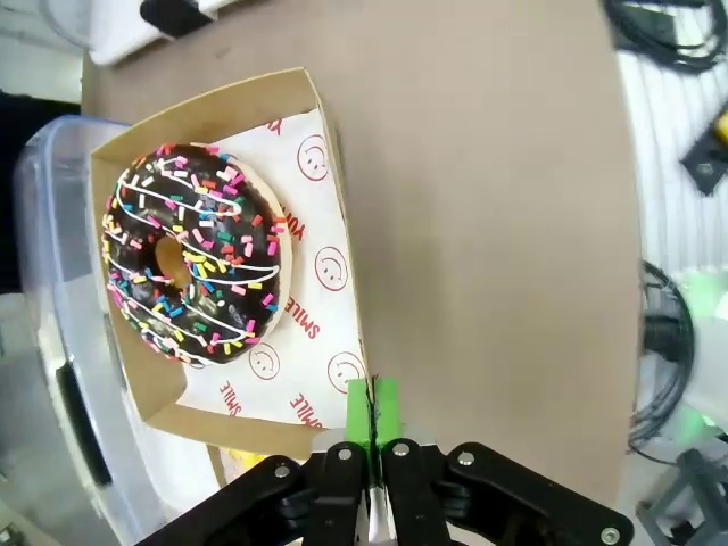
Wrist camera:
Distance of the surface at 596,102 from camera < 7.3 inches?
No.
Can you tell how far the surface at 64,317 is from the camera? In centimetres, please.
The surface at 64,317 sits about 22 centimetres away.
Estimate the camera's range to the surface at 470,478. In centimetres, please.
9 centimetres from the camera.
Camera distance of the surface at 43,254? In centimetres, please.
21 centimetres from the camera.
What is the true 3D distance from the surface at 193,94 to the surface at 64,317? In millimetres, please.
About 259 millimetres.
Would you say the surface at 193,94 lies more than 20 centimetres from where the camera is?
Yes.
